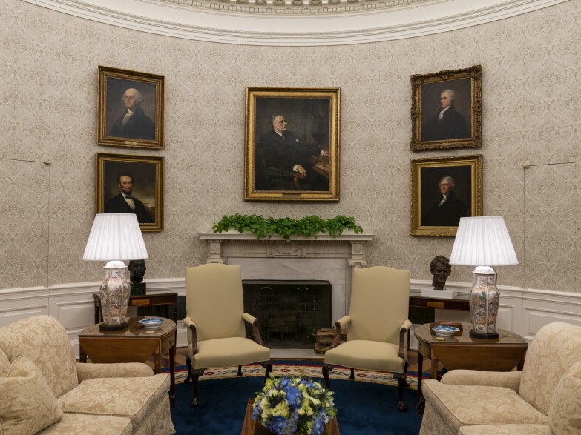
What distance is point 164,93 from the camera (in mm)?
6054

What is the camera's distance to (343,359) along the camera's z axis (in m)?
4.07

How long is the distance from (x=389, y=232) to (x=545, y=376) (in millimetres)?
3481

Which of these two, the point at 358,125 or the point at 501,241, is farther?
the point at 358,125

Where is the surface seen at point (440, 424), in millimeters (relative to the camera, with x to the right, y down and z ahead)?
(967, 1340, 2884)

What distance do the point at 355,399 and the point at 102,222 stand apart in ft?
9.05

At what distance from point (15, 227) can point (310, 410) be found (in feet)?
14.6

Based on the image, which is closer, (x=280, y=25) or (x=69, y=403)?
(x=69, y=403)

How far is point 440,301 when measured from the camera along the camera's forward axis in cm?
531

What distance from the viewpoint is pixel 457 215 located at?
577 centimetres

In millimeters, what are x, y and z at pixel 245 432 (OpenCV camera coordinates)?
(-258, 1228, 2564)

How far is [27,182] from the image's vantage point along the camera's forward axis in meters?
5.26

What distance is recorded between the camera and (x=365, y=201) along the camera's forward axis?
6251 millimetres

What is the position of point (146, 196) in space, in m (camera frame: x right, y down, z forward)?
(-1.91, -0.29, 5.98)

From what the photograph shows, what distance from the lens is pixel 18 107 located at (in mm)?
5226

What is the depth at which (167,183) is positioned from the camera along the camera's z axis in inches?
241

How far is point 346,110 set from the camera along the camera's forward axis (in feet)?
20.7

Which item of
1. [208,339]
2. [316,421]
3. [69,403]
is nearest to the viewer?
[316,421]

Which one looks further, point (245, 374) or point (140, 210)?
point (140, 210)

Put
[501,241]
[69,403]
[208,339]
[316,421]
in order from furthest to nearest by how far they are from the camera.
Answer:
[208,339] > [501,241] > [69,403] > [316,421]

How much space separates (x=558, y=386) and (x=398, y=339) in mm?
2146

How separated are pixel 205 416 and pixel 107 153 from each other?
3548 millimetres

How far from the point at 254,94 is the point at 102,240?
3436mm
